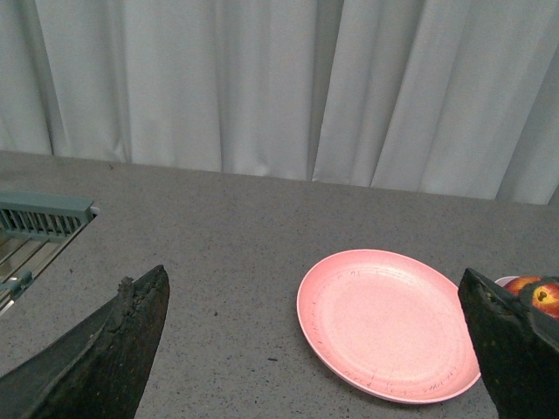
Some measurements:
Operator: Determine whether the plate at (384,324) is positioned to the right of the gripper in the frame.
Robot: yes
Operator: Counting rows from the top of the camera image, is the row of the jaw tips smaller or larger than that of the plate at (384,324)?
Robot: smaller
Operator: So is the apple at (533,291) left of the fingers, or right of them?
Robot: right
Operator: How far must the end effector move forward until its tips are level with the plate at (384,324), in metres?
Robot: 0.229 m
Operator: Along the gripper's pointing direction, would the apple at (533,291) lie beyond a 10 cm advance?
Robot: yes
